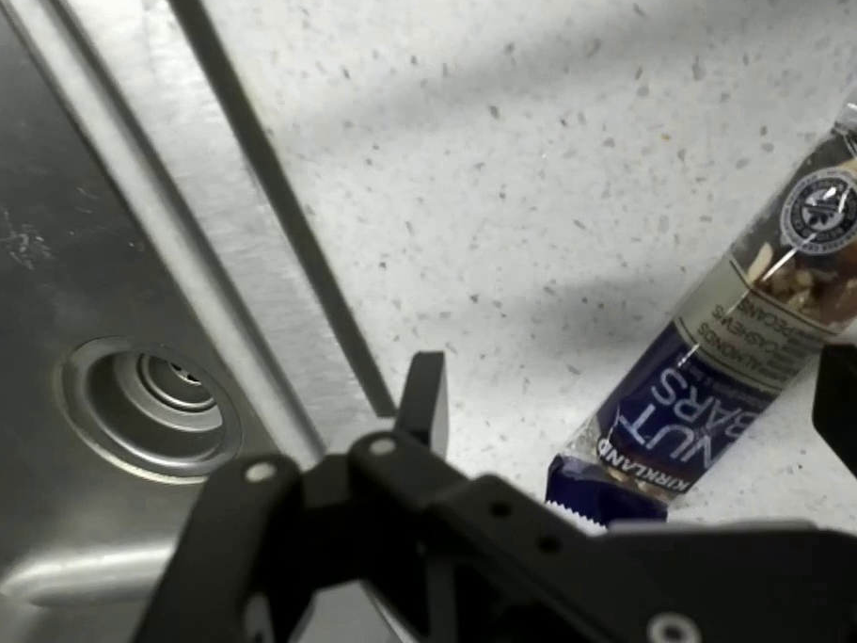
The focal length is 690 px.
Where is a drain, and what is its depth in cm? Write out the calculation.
Location: (150, 413)
Endpoints: (62, 391), (240, 432)
Apparent size = sqrt((240 - 62)**2 + (432 - 391)**2) = 183 px
Physical size ~ 11.2 cm
Depth = focal length * physical size / apparent size = 690 * 11.2 / 183 = 42.2 cm
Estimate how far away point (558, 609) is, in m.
0.07
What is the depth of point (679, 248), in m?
0.18
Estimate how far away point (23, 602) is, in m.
0.47
